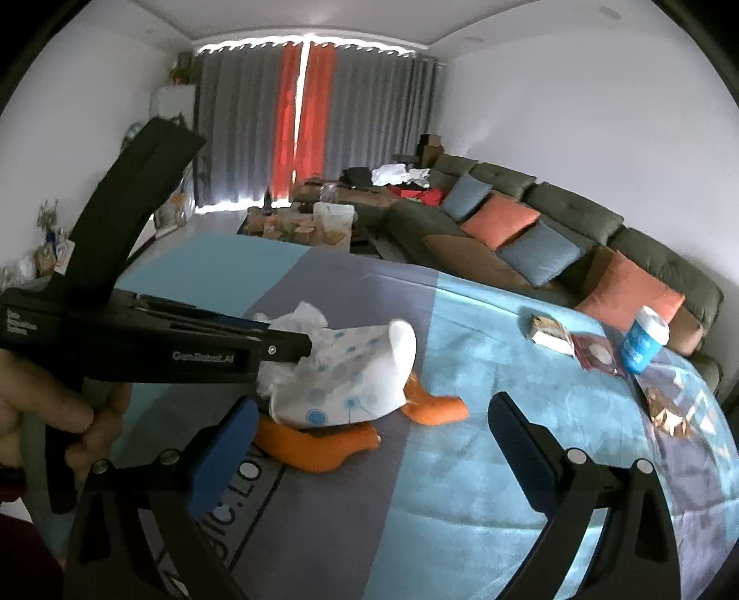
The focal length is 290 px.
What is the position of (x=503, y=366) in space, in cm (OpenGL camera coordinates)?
(11.9, -4.2, -23.8)

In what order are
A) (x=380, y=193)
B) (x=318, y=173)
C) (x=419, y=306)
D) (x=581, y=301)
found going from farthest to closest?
(x=318, y=173), (x=380, y=193), (x=581, y=301), (x=419, y=306)

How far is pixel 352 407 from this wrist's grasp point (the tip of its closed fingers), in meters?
0.023

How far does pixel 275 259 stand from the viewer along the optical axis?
0.344 metres

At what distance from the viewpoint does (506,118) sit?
1.921 meters

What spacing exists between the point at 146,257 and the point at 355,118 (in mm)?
2913

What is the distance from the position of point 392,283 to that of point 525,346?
0.164m

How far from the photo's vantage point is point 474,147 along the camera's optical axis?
2475 millimetres

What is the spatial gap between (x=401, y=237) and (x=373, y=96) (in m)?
2.382

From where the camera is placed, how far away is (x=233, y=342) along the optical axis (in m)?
0.097

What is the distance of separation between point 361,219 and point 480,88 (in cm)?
210.4

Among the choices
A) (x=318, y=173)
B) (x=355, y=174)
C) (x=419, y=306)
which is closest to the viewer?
(x=419, y=306)

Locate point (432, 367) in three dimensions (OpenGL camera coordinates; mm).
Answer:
(49, -38, -228)

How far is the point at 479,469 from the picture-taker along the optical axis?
156mm

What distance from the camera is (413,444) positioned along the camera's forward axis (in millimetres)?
169

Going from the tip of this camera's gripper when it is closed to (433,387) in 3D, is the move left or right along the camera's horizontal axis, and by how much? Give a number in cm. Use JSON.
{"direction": "right", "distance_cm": 4.6}

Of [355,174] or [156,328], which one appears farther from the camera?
[355,174]

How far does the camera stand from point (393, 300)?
297mm

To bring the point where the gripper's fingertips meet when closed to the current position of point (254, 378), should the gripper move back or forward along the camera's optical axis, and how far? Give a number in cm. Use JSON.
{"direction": "back", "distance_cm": 2.2}

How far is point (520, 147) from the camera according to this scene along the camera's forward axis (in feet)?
6.101

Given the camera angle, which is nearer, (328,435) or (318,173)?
(328,435)

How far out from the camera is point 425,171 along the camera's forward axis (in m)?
2.803

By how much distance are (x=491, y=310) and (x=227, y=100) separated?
3.927 metres

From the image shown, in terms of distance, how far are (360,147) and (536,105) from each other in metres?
2.304

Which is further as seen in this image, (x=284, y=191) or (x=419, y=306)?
(x=284, y=191)

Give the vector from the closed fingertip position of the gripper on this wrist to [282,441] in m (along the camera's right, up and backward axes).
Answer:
(-0.051, -0.030, -0.013)

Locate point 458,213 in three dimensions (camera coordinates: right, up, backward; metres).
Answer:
(0.654, 0.814, -1.984)
